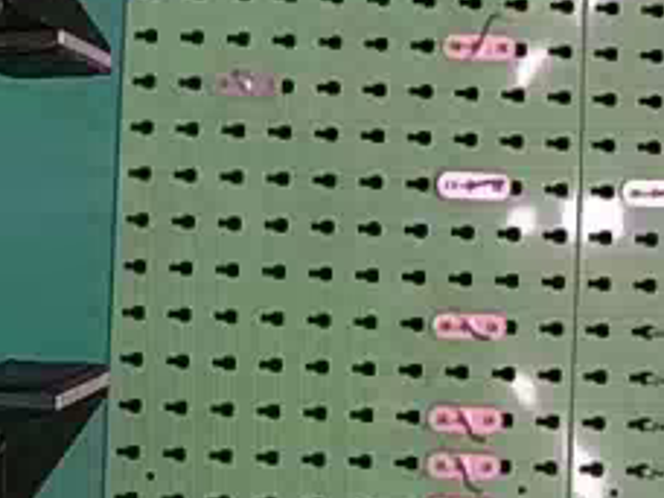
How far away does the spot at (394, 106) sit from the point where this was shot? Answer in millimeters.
The camera is 693 millimeters from the spot at (394, 106).
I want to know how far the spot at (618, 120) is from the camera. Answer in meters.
Its depth is about 0.675 meters.
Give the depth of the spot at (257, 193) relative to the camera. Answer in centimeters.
Around 70.8 centimeters.
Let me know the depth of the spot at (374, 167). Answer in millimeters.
697 millimeters.
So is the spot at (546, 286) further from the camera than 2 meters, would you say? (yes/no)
no
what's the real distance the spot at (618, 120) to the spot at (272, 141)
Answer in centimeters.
Just about 38.8 centimeters.
